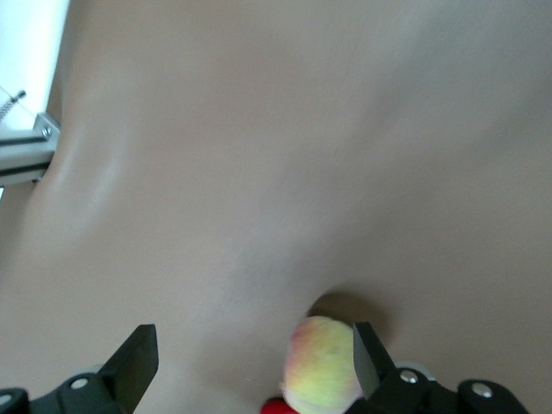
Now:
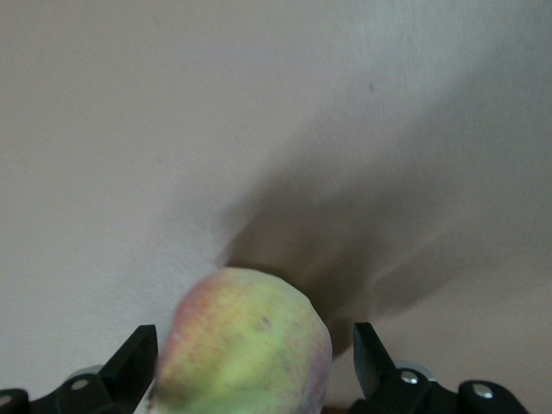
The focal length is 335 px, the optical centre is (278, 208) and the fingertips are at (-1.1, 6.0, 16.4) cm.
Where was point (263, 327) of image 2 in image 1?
[334, 352]
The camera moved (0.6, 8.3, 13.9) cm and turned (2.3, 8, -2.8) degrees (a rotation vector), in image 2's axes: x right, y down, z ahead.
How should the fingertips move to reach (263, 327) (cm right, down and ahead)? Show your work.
In image 1: (334, 352)
Lens distortion: small
Corrected for the turn = (334, 352) rotated by (-2.3, -8, 2.8) degrees = (280, 368)
Disparity in y = 368 - 327 = 41 px
Pixels from centre = 368 - 208 = 160 px
Depth = (focal length * move down - pixels from centre * move ahead) / disparity = (335 * 8.3 - 160 * 13.9) / 41 = (2780.5 - 2224) / 41 = 556.5 / 41 = 13.6 cm
Right of the camera = (x - centre x) * depth / focal length = (263 - 278) * 13.6 / 335 = -0.6 cm
Down from the camera = (y - centre y) * depth / focal length = (327 - 208) * 13.6 / 335 = 4.8 cm
From the fingertips = (right, down, depth) - fingertips = (-0.6, 4.8, 13.6) - (-1.1, 6.0, 16.4) = (0.5, -1.2, -2.8) cm
If I closed now, would that point be between the fingertips? maybe
